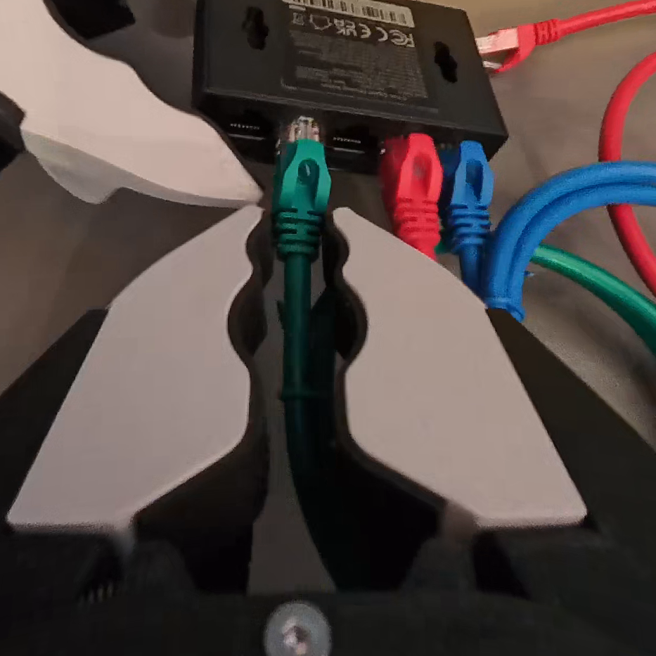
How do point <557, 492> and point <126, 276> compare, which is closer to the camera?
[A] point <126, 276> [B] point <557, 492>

B

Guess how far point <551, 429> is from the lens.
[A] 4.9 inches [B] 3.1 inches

B

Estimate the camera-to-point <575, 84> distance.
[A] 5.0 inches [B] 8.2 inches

B

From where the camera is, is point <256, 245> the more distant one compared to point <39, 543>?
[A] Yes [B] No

A

